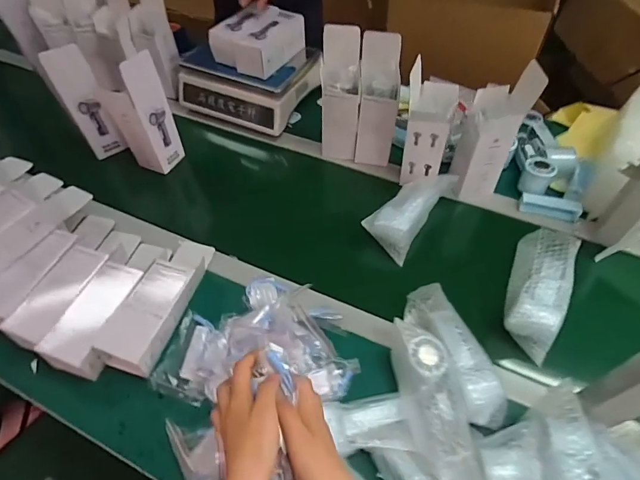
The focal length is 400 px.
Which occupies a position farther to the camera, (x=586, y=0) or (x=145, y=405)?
(x=586, y=0)

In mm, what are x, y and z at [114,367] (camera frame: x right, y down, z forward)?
(-312, 193, 611)

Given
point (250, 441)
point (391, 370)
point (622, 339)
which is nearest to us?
point (250, 441)

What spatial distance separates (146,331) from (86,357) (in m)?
0.082

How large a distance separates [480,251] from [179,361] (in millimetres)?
663

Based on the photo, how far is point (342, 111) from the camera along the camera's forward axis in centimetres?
79.1

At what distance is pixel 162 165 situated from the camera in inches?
33.77

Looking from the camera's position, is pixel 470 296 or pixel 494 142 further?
pixel 470 296

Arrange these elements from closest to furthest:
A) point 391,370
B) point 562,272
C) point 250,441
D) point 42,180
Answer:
point 250,441 → point 391,370 → point 562,272 → point 42,180

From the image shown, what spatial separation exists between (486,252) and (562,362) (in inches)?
11.45

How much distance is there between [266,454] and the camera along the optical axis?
0.337 metres

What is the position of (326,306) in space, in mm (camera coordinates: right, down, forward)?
(10, 108, 652)

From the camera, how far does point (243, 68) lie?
2.852 ft

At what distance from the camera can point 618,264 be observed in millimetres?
774

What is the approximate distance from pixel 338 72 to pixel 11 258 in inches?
24.97

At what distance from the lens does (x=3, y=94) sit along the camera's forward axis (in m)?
1.303

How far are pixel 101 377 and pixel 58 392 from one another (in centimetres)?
6.8

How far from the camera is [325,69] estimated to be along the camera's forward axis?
754mm

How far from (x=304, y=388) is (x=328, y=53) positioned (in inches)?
23.85

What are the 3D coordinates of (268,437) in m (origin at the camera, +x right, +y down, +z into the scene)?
(-0.044, 0.169, 0.345)

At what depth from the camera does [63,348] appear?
0.553 m

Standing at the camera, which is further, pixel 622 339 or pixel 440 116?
pixel 622 339

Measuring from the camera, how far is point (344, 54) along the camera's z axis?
29.14 inches
